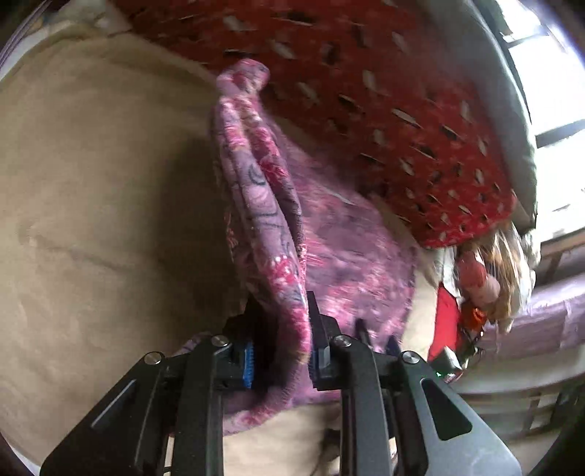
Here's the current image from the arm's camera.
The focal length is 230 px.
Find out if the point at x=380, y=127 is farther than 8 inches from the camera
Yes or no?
Yes
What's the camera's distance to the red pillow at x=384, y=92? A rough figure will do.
9 inches
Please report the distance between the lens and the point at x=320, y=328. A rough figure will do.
3 inches
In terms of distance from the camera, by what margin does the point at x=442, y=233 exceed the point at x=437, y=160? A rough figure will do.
7 inches
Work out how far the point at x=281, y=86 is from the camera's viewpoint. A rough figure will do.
11 inches
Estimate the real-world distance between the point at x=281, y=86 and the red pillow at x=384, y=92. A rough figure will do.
6 inches
